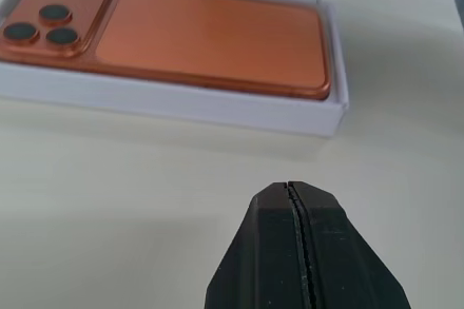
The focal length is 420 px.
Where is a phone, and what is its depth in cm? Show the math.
Pixel: (81, 22)
Edges: (10, 13), (327, 56)
Size in pixels = √((327 - 10)² + (56 - 13)²) = 320 px
Real size ≈ 15.5 cm
Depth = focal length × real size / size in pixels = 420 × 15.5 / 320 = 20.3 cm
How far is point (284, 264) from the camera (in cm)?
6.4
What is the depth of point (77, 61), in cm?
18.5
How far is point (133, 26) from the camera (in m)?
0.206
